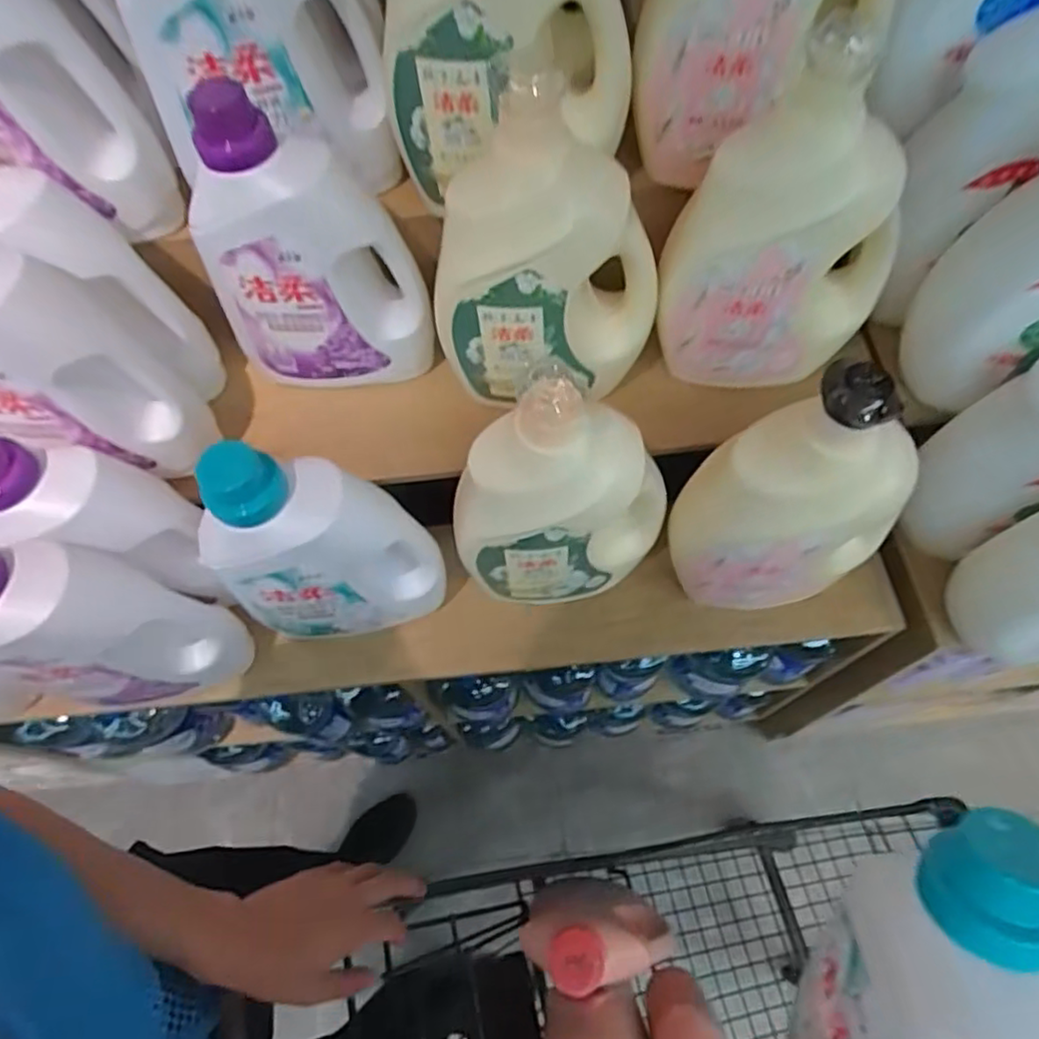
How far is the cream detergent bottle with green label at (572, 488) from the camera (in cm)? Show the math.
Opposite edges: (555, 373), (555, 603)
Physical span ≈ 23.4 cm
Span in pixels = 603 - 373 = 230 px
Focal length ≈ 660 px
Distance = focal length · physical span / span in pixels = 660 · 23.4 / 230 = 67.1 cm
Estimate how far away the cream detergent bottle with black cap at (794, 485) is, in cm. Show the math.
Opposite edges: (673, 570), (900, 403)
Physical span ≈ 27.5 cm
Span in pixels = √((900 - 673)² + (570 - 403)²) = 282 px
Distance = focal length · physical span / span in pixels = 660 · 27.5 / 282 = 64.4 cm
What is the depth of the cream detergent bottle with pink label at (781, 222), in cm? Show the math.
Opposite edges: (880, 35), (681, 381)
Physical span ≈ 38.9 cm
Span in pixels = √((880 - 681)² + (381 - 35)²) = 399 px
Distance = focal length · physical span / span in pixels = 660 · 38.9 / 399 = 64.3 cm
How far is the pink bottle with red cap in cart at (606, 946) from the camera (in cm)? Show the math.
Opposite edges: (520, 939), (673, 939)
Physical span ≈ 18.4 cm
Span in pixels = 673 - 520 = 153 px
Distance = focal length · physical span / span in pixels = 660 · 18.4 / 153 = 79.4 cm
